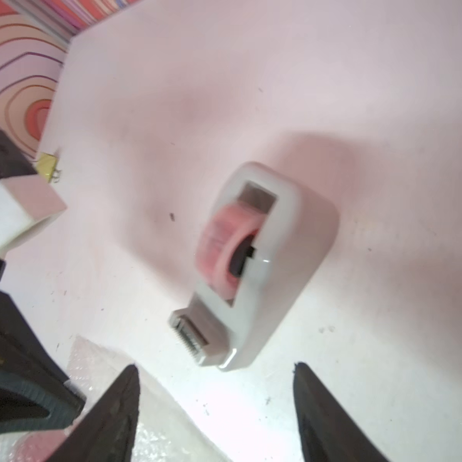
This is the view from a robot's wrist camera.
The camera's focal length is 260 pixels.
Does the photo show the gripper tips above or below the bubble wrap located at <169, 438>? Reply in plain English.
In the photo, the gripper tips are above the bubble wrap located at <169, 438>.

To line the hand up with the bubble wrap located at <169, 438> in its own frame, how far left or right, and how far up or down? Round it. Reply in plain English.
It's 4 centimeters to the left and 14 centimeters down.

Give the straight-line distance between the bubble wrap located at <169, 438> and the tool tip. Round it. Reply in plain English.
16 centimeters away.

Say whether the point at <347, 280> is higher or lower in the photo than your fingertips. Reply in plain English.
The point at <347, 280> is higher in the photo.

